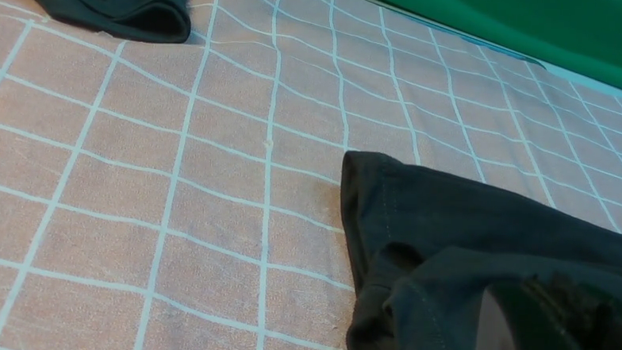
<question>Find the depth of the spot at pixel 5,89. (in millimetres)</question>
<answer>352 millimetres</answer>
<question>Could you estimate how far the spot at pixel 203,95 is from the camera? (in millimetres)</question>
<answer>419 millimetres</answer>
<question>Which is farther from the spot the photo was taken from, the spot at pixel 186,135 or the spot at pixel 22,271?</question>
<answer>the spot at pixel 186,135</answer>
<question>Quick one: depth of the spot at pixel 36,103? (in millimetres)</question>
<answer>353 millimetres</answer>
